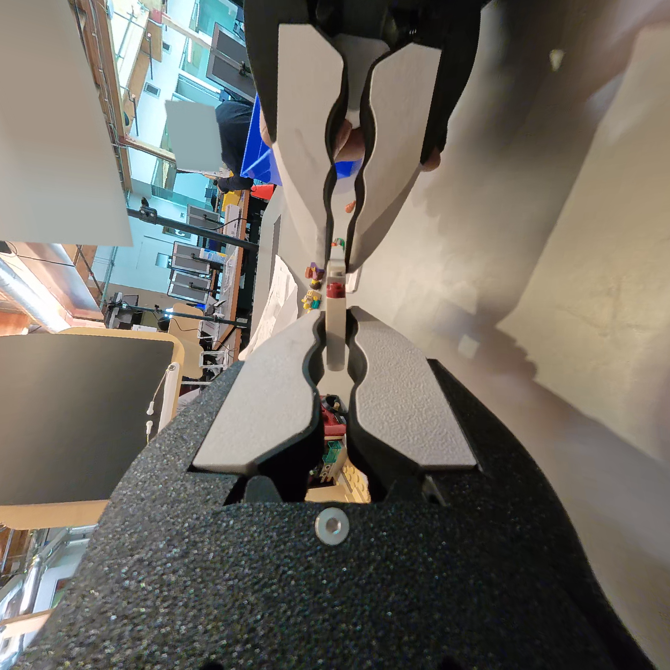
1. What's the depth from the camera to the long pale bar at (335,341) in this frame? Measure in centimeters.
11.5 cm
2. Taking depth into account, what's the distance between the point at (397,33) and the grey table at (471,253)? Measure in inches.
4.6 in
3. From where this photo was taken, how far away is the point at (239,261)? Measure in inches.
75.4 in
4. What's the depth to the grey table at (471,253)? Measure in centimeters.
18.4 cm
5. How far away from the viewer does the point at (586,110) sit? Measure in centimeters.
13.9 cm
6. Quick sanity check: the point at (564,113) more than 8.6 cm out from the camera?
Yep
